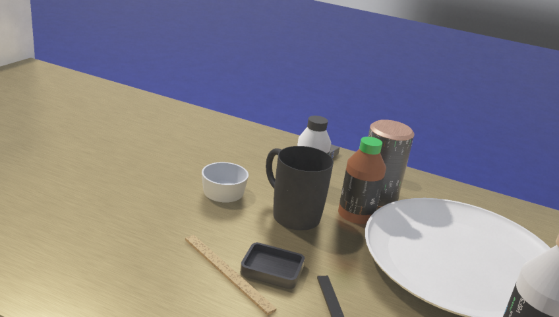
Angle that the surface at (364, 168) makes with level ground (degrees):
58
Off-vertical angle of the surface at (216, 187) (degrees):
6
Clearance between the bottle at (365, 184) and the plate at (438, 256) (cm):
0.4
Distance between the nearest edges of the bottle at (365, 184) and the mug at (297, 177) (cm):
2.8
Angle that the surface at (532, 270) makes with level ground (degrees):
59
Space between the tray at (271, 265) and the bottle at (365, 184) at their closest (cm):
13.3
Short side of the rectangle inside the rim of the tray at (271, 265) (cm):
4.8
